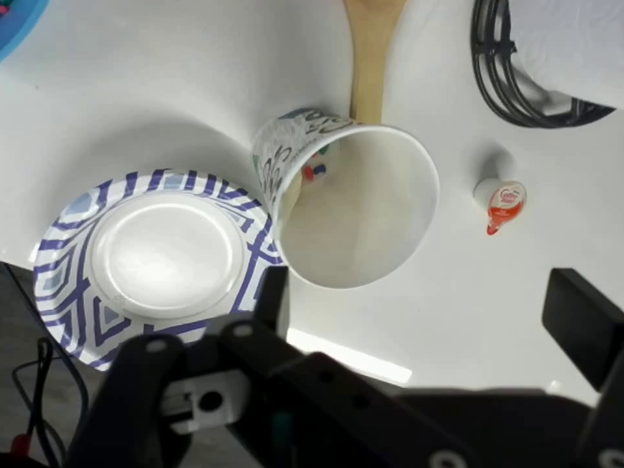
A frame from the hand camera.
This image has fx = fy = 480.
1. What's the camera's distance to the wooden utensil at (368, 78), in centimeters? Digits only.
32.6
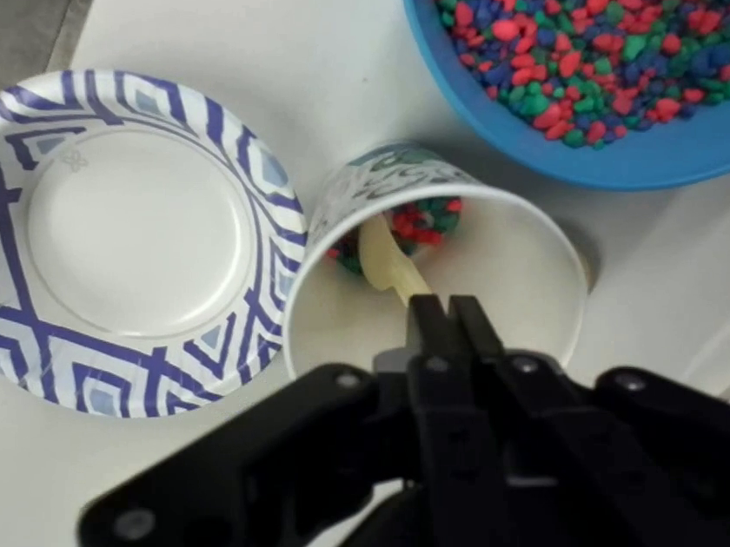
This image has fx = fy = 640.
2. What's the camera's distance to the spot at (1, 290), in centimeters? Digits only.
26.2
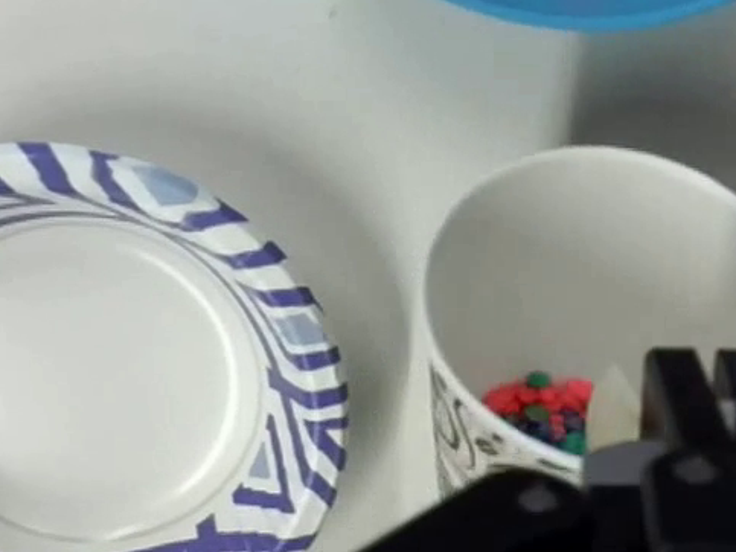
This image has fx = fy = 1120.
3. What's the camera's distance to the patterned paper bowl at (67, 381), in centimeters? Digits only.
33.7
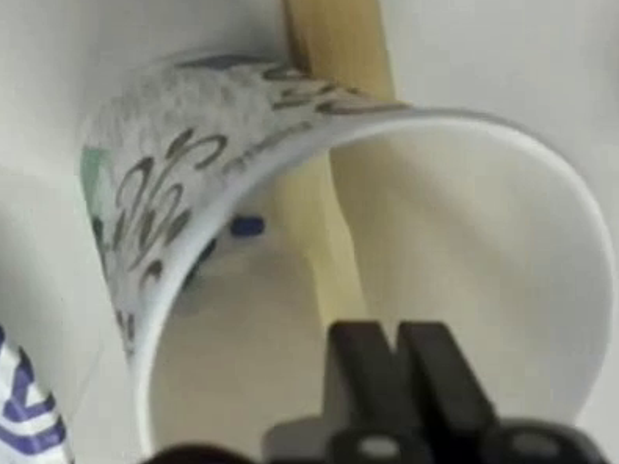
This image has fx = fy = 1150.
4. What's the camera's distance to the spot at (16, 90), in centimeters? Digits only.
27.5
